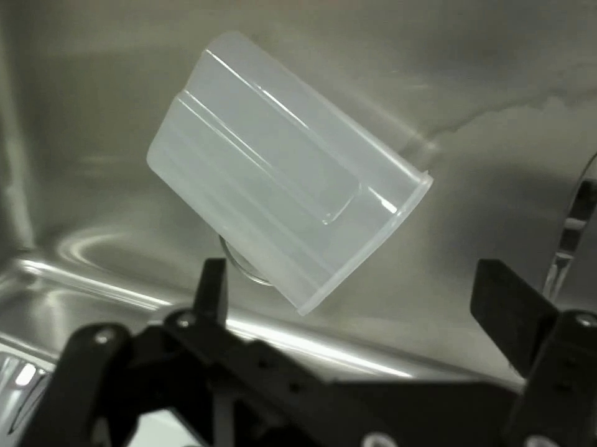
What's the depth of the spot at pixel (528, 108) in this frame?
About 38 centimeters

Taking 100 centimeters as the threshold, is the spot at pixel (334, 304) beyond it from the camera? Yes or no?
No

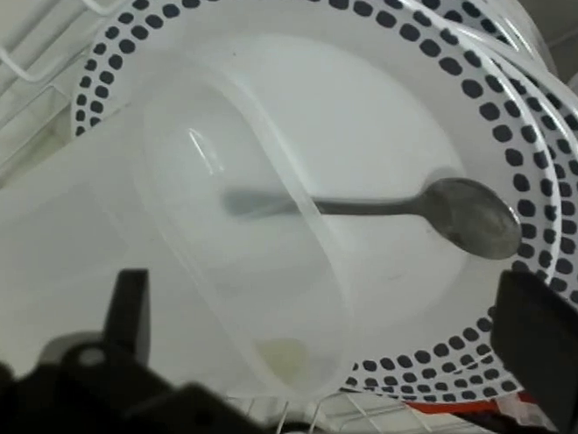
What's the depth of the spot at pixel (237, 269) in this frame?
About 38 centimeters

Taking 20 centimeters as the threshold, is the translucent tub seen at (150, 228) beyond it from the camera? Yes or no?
Yes

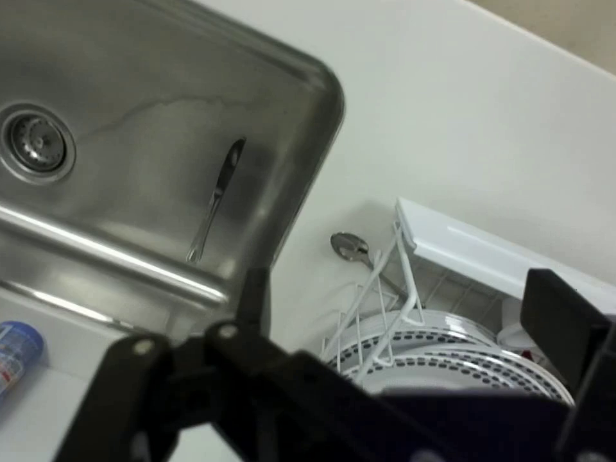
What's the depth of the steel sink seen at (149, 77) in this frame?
About 63 centimeters

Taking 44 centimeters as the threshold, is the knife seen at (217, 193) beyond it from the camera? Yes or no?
Yes

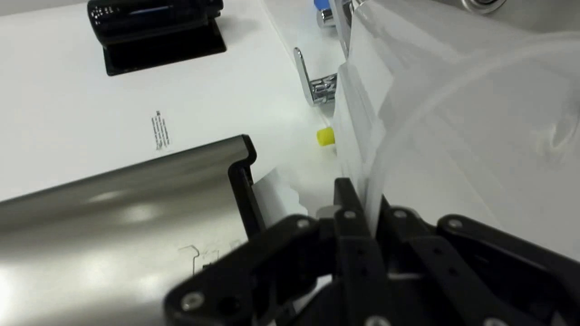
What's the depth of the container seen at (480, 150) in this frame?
About 20 centimeters

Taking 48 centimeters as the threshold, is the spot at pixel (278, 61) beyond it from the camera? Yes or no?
Yes

